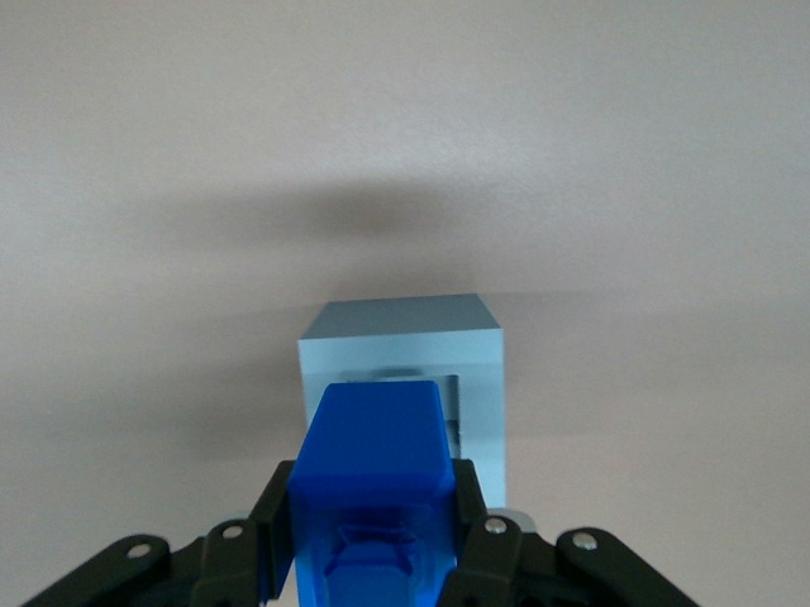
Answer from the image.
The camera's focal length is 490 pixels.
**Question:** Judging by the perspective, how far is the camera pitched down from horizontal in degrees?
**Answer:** 78

